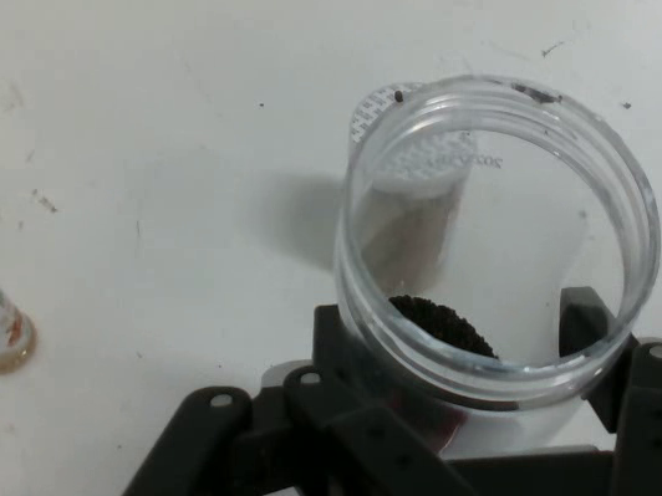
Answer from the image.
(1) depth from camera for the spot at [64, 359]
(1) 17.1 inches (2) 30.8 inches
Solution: 1
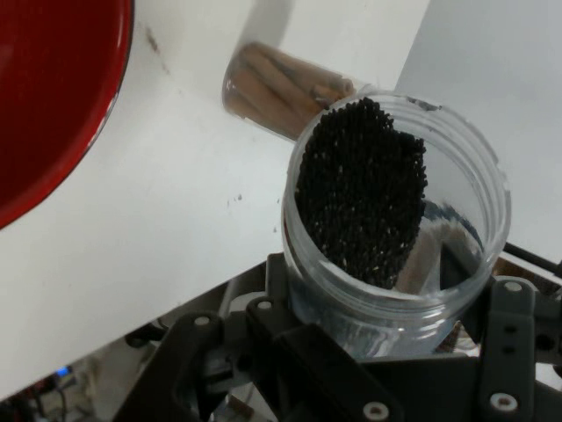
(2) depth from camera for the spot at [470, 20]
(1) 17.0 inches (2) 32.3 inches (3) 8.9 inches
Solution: 2
